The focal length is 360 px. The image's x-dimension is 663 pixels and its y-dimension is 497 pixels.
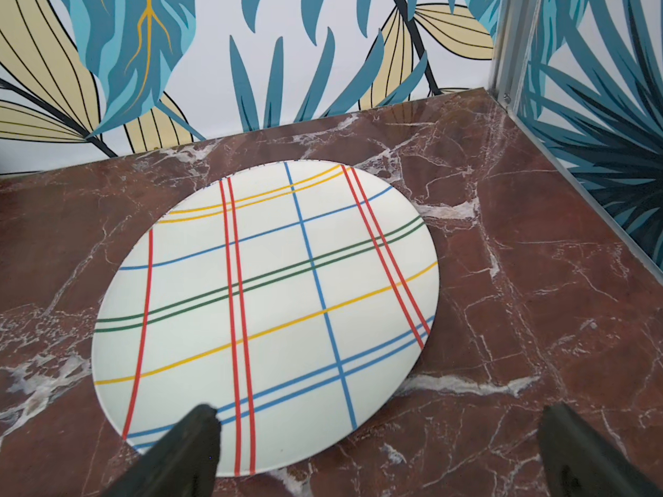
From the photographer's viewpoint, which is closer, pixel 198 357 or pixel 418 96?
pixel 198 357

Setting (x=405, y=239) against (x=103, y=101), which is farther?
(x=103, y=101)

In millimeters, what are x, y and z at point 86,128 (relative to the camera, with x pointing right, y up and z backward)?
(-292, 138, -464)

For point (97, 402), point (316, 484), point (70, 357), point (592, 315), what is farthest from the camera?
point (70, 357)

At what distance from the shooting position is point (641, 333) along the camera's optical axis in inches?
8.79

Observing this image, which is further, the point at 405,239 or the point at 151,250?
the point at 151,250

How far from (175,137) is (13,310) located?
0.243 m

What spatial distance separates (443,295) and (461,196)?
10.8cm

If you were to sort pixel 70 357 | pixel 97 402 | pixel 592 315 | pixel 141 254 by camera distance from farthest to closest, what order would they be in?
pixel 141 254 → pixel 70 357 → pixel 97 402 → pixel 592 315

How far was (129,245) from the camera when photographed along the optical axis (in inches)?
14.16

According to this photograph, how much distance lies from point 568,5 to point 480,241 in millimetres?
266

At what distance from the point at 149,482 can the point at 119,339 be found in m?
0.231

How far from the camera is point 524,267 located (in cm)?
27.0

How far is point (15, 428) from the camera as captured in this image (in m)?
0.269

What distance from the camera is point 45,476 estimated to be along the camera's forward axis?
0.246m

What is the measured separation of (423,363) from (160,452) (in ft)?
0.622

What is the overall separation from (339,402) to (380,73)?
0.383 m

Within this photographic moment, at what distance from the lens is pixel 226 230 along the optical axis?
0.340 metres

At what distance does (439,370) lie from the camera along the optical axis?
23.6 cm

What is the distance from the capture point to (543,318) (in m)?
0.243

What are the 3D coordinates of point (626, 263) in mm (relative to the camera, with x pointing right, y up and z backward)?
(234, -11, -254)

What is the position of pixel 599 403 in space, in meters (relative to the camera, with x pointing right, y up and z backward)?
(0.165, -0.089, -0.206)

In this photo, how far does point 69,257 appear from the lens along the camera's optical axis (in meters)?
0.362
